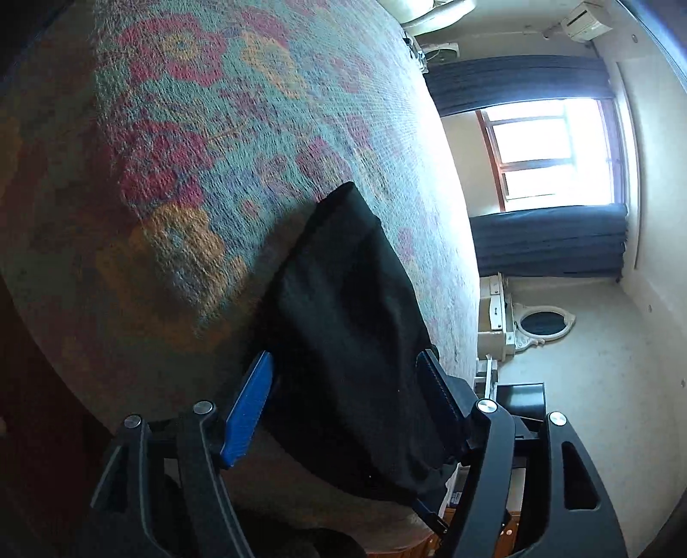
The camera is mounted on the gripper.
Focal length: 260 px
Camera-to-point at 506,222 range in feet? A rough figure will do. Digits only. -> 9
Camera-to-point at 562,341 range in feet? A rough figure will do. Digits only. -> 7
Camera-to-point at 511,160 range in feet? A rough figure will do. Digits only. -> 8
